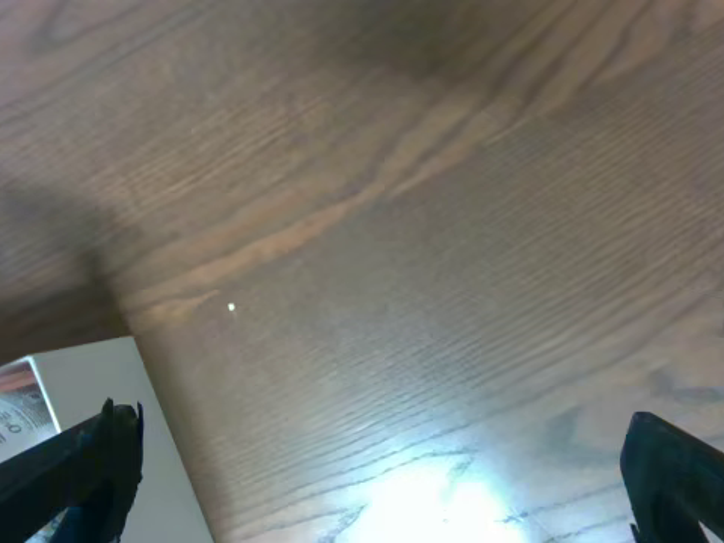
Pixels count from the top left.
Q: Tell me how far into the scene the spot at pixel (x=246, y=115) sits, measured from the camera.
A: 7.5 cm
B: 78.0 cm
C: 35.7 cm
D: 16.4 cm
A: C
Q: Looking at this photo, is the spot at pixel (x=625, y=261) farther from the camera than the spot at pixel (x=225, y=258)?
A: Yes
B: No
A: B
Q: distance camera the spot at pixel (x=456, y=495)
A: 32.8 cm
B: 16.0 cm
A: A
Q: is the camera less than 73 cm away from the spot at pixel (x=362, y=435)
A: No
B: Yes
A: B
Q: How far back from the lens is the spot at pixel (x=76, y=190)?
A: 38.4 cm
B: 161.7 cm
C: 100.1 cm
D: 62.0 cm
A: A
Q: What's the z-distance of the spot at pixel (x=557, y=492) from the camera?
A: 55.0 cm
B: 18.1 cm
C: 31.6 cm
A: C
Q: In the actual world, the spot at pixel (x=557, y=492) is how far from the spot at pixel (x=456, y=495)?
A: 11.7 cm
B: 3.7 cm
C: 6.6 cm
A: C
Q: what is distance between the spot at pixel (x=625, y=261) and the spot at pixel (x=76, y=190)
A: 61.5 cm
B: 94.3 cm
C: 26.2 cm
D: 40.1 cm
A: D
